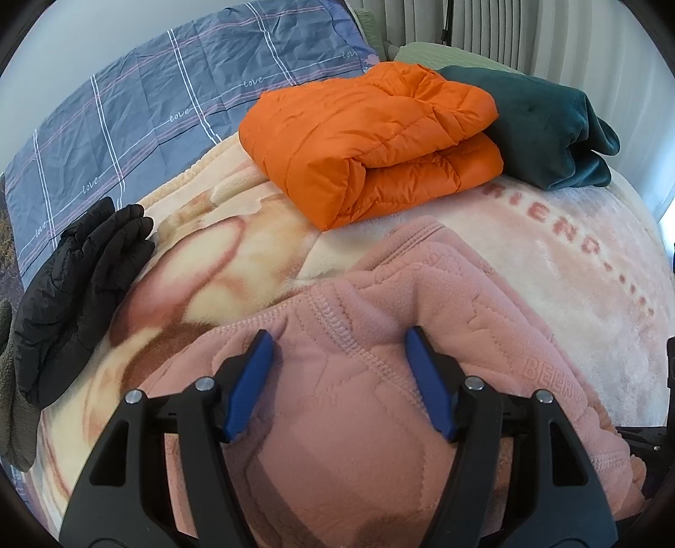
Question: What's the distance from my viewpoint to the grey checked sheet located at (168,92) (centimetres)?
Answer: That's 53.8 cm.

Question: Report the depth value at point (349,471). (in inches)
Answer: 3.0 in.

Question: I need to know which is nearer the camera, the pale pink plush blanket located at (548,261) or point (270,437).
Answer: Point (270,437) is closest.

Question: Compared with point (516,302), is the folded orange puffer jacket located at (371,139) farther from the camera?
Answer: yes

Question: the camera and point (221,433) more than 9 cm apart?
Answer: no

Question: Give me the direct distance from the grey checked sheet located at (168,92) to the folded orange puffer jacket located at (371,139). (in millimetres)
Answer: Around 805 mm, point to point.

